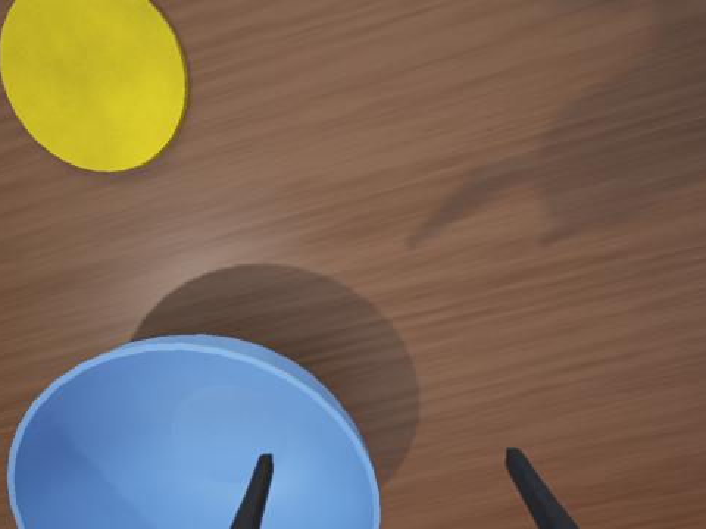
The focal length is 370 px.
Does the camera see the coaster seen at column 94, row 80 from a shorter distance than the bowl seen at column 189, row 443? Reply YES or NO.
YES
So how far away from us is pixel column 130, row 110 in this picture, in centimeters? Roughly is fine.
18 centimeters.
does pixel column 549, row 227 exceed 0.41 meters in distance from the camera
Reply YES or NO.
NO
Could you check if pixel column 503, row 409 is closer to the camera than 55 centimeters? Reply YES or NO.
YES
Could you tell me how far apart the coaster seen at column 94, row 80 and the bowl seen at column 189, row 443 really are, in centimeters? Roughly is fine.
21 centimeters or so.
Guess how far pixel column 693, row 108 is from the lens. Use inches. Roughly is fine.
7 inches, roughly.
